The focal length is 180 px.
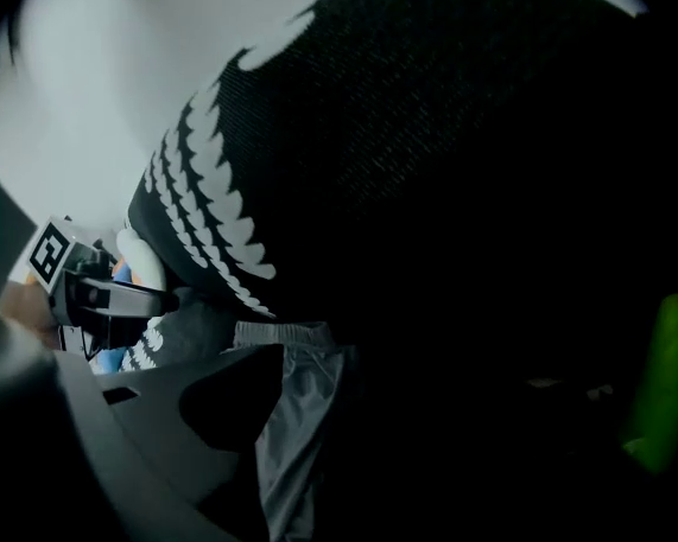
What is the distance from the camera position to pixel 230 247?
0.135 m

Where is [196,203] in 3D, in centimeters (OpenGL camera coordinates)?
(-12.3, 5.8, -12.3)

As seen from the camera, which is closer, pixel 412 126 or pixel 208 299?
pixel 412 126

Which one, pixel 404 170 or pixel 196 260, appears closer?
pixel 404 170

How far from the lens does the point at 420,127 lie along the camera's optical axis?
0.157 ft

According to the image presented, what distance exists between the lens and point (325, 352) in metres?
0.142

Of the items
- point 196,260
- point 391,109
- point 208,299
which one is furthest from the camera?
point 208,299

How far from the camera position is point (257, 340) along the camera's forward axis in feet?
0.590

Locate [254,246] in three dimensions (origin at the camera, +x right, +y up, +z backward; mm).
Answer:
(-60, 18, -120)

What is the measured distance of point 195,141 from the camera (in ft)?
0.282

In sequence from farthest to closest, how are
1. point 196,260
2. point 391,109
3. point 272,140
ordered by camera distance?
point 196,260 → point 272,140 → point 391,109

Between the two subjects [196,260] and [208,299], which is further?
[208,299]

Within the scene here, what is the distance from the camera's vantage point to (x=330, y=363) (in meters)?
0.140

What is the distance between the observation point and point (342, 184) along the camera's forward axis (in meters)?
0.071

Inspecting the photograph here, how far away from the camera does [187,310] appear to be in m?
0.331

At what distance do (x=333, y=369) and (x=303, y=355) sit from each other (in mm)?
29

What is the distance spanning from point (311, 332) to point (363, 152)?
132mm

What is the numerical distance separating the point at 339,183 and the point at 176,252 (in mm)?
323

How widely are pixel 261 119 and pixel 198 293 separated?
0.423 metres

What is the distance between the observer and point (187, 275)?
0.988ft

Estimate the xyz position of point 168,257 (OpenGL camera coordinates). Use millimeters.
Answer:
(-368, 24, -294)

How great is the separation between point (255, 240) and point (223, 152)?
0.197 ft

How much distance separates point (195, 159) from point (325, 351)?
18.1 centimetres
